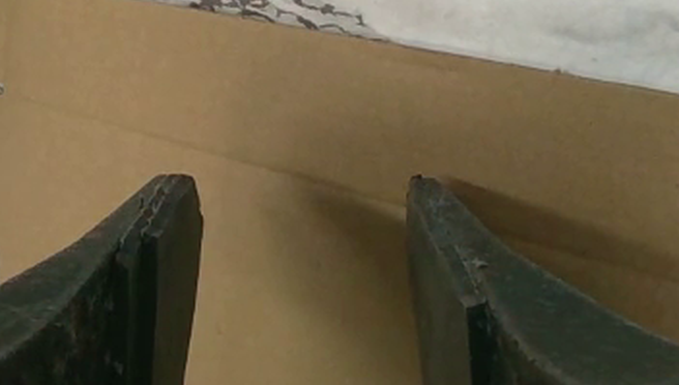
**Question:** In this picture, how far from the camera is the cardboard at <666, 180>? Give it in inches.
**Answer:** About 5.2 in

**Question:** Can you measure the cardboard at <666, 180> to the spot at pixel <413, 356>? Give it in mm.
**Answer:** About 57 mm

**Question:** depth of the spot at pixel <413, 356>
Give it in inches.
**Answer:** About 6.4 in

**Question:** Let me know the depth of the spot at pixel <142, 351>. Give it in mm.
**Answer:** About 109 mm

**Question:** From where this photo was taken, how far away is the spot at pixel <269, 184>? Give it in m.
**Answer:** About 0.171 m

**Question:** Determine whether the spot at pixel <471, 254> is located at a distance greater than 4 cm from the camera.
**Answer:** Yes

